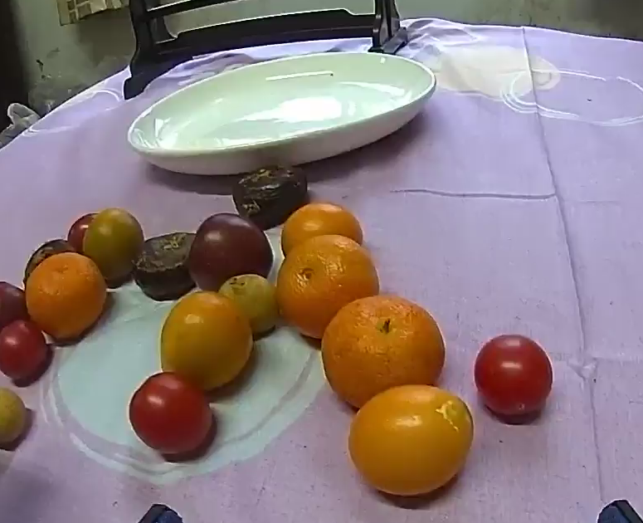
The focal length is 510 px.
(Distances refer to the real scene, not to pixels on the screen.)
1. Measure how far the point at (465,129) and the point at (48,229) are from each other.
Somewhere around 33.3 cm.
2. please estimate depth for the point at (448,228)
That's 27.6 cm.
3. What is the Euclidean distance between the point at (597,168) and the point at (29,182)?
I get 50.4 cm.
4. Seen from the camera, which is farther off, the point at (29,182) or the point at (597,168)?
My answer is the point at (29,182).
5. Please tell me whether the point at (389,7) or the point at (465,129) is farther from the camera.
The point at (389,7) is more distant.
